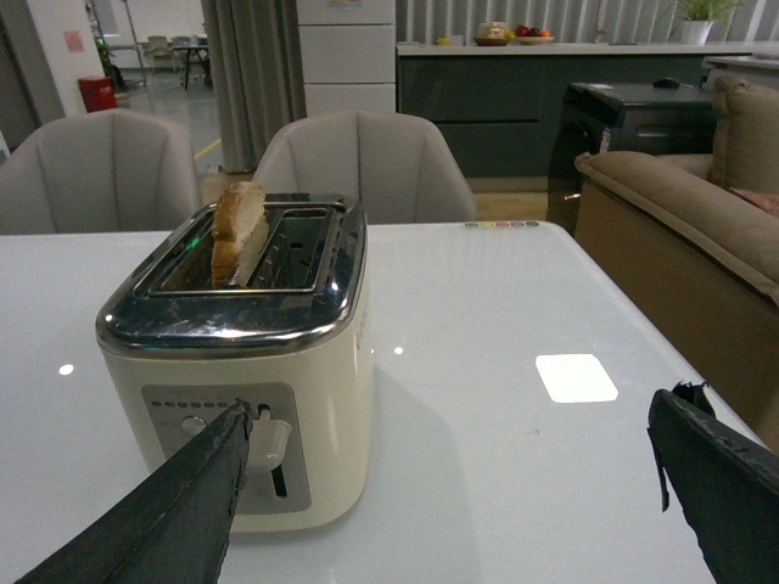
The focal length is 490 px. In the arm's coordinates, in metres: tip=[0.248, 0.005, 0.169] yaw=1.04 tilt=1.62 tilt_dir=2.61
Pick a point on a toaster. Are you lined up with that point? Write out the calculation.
Toaster: pixel (280, 343)
Where the gripper would land if lowered straight down: below the image
Gap right in the image ≈ -0.067 m
Gap up in the image ≈ 0.132 m
Image right, in the arm's axes = (cos(yaw), sin(yaw)) = (cos(1.04), sin(1.04)) = (0.506, 0.862)
Image up, in the arm's axes = (-sin(yaw), cos(yaw)) = (-0.862, 0.506)
Move = gap right · image right + gap up · image up = -0.067 · (0.506, 0.862) + 0.132 · (-0.862, 0.506) = (-0.148, 0.009) m
New position = tip + move = (0.248, 0.005) + (-0.148, 0.009) = (0.100, 0.014) m
Distance to move = √((-0.148)² + 0.009²) = 0.148 m
Lined up (within 0.02 m)? 0.148 ≥ 0.02, so no
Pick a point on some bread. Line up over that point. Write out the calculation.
Bread: pixel (239, 228)
Where the gripper would land if lowered straight down: below the image
Gap right in the image ≈ -0.115 m
Gap up in the image ≈ 0.242 m
Image right, in the arm's axes = (cos(yaw), sin(yaw)) = (cos(1.04), sin(1.04)) = (0.506, 0.862)
Image up, in the arm's axes = (-sin(yaw), cos(yaw)) = (-0.862, 0.506)
Move = gap right · image right + gap up · image up = -0.115 · (0.506, 0.862) + 0.242 · (-0.862, 0.506) = (-0.267, 0.023) m
New position = tip + move = (0.248, 0.005) + (-0.267, 0.023) = (-0.019, 0.028) m
Distance to move = √((-0.267)² + 0.023²) = 0.268 m
Lined up to begin with (within 0.02 m)? 0.268 ≥ 0.02, so no
